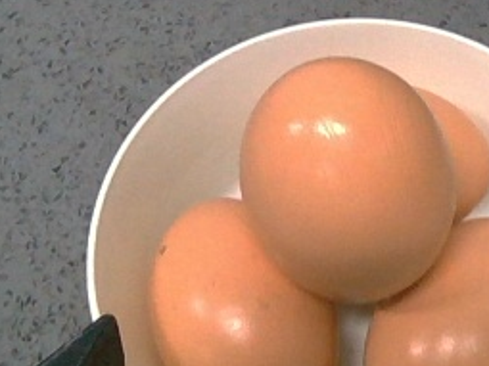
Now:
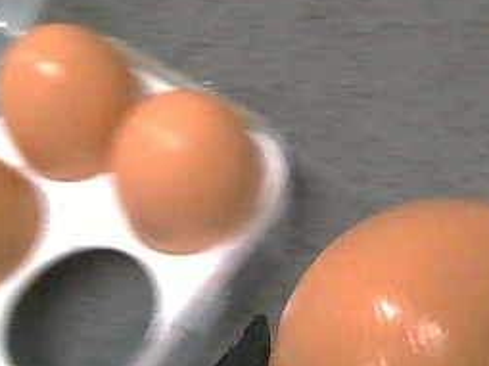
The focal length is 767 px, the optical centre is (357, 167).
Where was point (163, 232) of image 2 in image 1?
out of view
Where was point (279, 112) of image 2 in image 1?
out of view
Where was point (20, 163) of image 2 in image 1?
out of view
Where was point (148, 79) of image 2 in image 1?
out of view
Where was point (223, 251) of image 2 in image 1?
out of view
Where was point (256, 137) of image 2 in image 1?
out of view
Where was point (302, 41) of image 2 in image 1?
out of view
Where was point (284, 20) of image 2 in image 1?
out of view
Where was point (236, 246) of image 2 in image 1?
out of view
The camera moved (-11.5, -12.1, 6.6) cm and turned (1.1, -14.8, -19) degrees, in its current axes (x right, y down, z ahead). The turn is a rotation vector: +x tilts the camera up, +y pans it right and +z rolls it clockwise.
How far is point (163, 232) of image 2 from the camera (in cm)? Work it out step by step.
Same point in image 1: out of view, so can't triangulate
Estimated depth ≈ 19.4 cm
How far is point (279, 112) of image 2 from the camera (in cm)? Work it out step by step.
Same point in image 1: out of view, so can't triangulate
Estimated depth ≈ 26.6 cm
